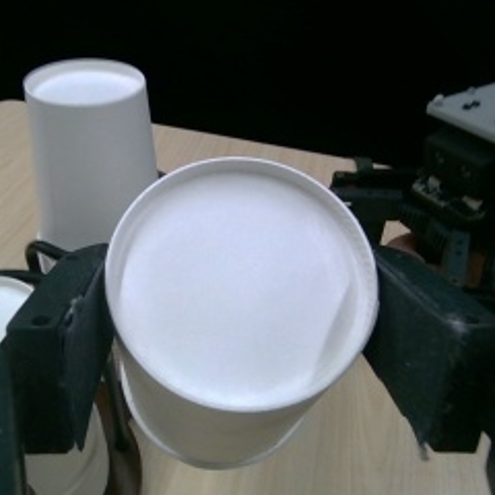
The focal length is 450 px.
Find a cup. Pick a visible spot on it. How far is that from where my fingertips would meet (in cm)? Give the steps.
Where the fingertips would meet: pixel (230, 277), depth ≈ 11.4 cm
Cup: pixel (242, 273), depth ≈ 8.8 cm
Ahead = object depth - fingertip depth = 8.8 - 11.4 = -2.6 cm
Right of the fingertips ≈ 0.0 cm
Down from the fingertips ≈ -0.3 cm
Distance = sqrt(ahead^2 + right^2 + down^2) = sqrt((-2.6)^2 + 0.0^2 + (-0.3)^2) = 2.6 cm
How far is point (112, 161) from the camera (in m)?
0.198
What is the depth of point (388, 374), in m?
0.086
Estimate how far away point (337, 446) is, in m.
0.282
